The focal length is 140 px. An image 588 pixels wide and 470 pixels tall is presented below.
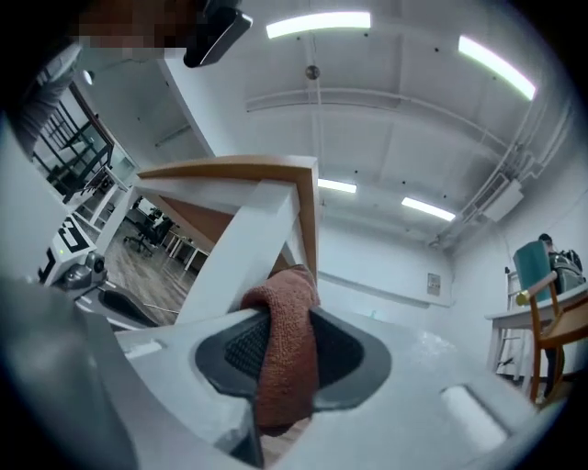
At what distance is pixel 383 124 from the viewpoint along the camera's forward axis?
1690mm

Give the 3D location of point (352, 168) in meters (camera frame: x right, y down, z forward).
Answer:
(1.216, -1.473, 2.692)

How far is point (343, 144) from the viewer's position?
2.331 m

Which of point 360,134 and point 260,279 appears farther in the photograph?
point 360,134

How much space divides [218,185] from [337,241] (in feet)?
11.542

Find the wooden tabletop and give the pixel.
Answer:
[233,170]

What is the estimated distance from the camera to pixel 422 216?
8.684 ft

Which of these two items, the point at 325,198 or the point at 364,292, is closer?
the point at 364,292

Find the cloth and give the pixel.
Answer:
(284, 349)

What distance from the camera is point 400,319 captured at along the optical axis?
239.9 cm

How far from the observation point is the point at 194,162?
21.3cm

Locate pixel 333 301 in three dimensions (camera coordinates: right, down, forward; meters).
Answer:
(0.842, 1.479, 2.924)

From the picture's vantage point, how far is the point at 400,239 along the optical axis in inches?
126.68

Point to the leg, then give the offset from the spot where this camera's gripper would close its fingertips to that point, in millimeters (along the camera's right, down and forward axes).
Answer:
(233,252), offset (-52, -38, 17)

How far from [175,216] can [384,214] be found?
3.926 meters

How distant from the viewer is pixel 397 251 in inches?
121.58

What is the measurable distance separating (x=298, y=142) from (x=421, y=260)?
414.7 cm

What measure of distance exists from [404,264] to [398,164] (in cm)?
234.2

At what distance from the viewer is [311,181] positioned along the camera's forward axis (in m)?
0.156

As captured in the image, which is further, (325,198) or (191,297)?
(325,198)
